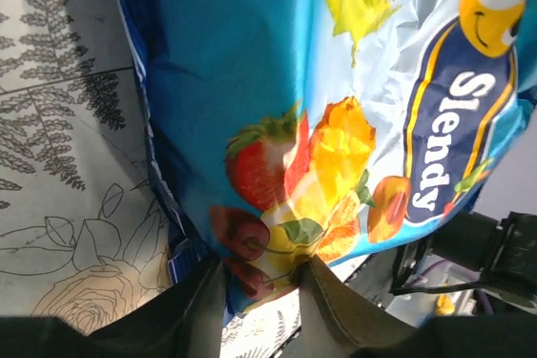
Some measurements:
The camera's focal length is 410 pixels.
the blue candy bag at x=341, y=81 side relative to gripper (left/right)	right
range to the blue candy bag	4 inches
